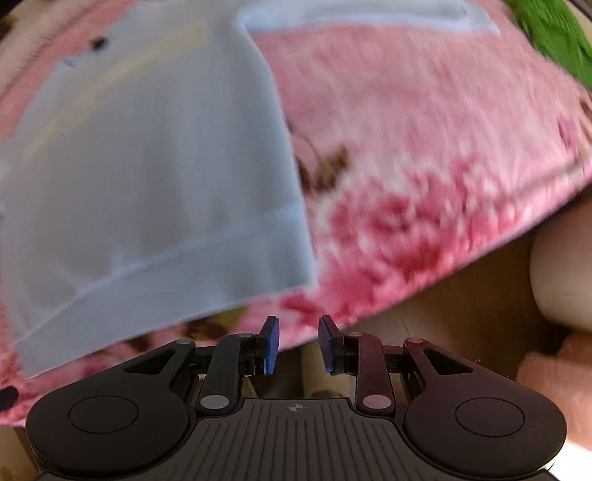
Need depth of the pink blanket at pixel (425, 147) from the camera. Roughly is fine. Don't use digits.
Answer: twenty centimetres
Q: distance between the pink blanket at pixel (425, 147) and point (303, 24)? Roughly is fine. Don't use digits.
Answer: twenty centimetres
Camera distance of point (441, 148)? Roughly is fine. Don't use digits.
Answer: twenty centimetres
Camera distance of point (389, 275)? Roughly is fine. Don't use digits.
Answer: twenty centimetres
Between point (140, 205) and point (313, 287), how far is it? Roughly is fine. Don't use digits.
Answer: seventeen centimetres
